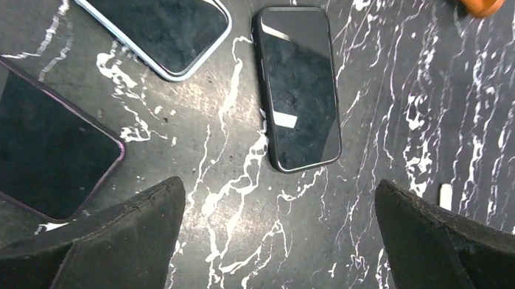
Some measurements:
Is the phone case located at (21, 73) leftwards compared to the claw? Answer yes or no. yes
Along the tool's pointing axis, how far past the tip is the phone case located at (21, 73)? 8.6 cm forward.
